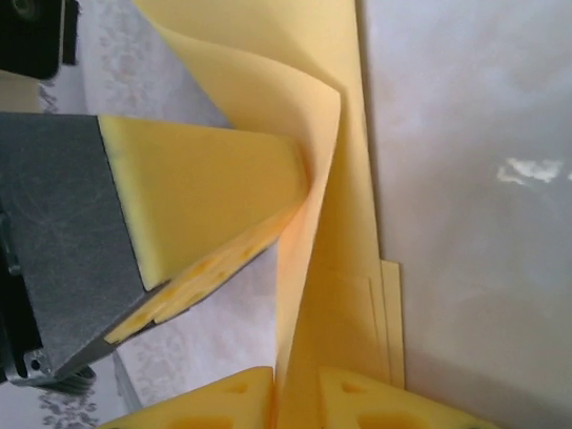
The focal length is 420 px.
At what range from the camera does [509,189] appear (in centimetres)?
6.2

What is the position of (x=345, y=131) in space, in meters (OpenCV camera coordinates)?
(0.013, -0.018, 0.090)

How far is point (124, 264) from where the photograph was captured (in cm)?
7.5

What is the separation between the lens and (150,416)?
67 mm

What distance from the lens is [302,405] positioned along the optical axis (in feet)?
0.327

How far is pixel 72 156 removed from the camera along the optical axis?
0.249 ft

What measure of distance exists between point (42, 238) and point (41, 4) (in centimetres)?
7.9

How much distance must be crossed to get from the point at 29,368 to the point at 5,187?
0.148 ft

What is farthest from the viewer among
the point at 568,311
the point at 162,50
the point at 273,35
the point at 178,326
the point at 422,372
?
the point at 178,326

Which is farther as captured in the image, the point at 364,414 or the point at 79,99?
the point at 79,99

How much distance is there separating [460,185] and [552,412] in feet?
0.121

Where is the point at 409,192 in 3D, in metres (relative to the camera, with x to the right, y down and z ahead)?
(0.024, -0.004, 0.079)

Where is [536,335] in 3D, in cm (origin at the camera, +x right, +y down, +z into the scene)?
(3.7, 1.8, 6.0)

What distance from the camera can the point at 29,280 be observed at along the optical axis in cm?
8.1

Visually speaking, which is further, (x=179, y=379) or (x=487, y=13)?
(x=179, y=379)

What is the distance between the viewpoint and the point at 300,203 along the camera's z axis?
9.9 cm

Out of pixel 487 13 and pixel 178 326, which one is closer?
pixel 487 13

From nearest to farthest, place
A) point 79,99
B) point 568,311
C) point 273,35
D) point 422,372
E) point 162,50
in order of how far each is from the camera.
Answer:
point 568,311
point 422,372
point 273,35
point 162,50
point 79,99

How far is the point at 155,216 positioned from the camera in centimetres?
7.4

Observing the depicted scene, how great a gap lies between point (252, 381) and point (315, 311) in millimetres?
30

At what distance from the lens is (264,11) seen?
11.2cm

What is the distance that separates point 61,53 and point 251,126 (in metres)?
0.063
